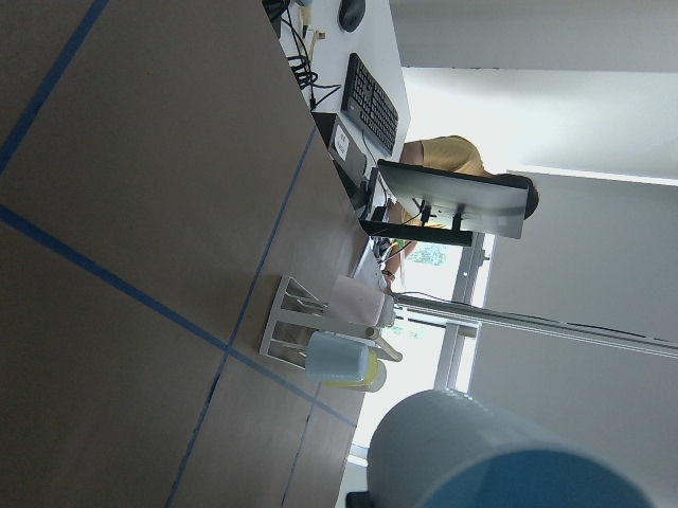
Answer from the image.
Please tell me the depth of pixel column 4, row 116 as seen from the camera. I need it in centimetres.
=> 35.6
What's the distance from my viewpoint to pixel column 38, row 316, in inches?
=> 16.0
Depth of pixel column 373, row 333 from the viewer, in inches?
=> 28.8
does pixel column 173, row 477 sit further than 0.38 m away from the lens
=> Yes
